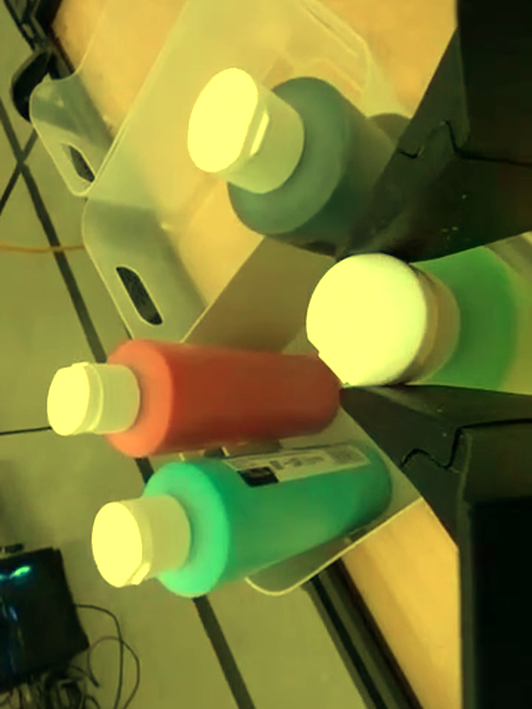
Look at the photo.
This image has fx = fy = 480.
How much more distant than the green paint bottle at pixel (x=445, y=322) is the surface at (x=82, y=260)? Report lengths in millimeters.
Approx. 2034 mm
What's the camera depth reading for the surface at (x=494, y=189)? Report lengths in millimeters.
Approx. 68 mm
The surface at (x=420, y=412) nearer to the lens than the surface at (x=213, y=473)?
Yes
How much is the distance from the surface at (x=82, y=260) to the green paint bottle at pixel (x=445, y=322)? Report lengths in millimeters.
Approx. 2239 mm
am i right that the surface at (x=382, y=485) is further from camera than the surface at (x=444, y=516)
Yes
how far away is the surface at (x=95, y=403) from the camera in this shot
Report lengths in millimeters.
Approx. 173 mm
